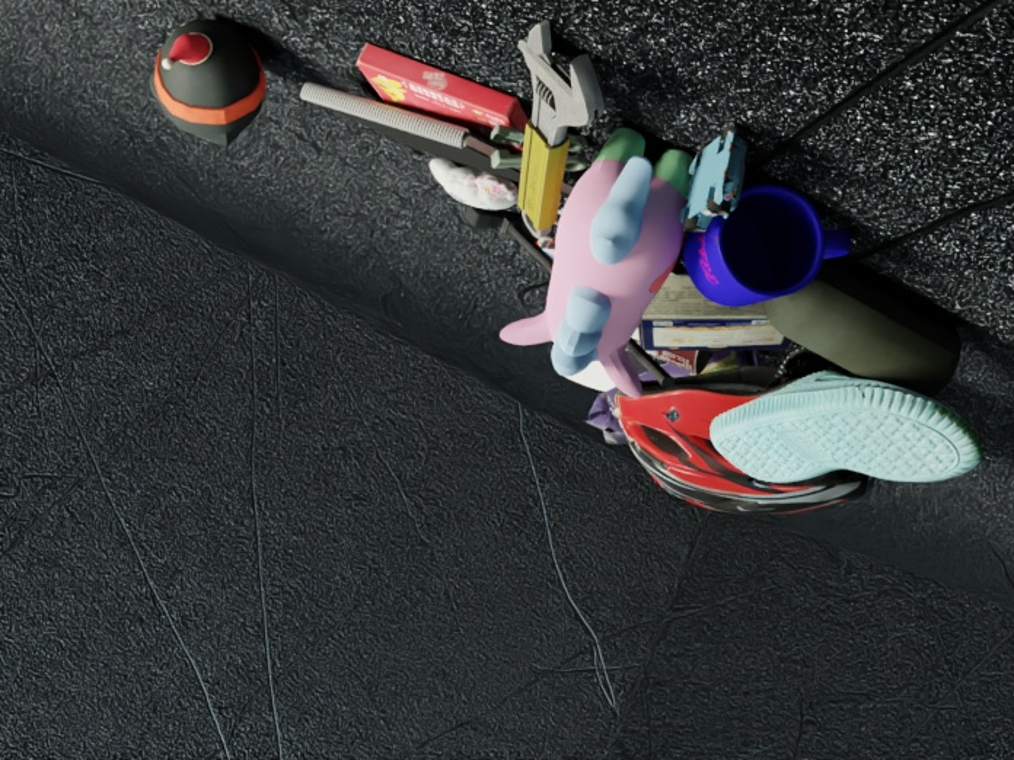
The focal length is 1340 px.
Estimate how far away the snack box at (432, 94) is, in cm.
105.7
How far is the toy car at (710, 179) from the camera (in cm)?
88.8
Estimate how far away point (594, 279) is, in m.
0.933
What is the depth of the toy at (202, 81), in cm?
116.6
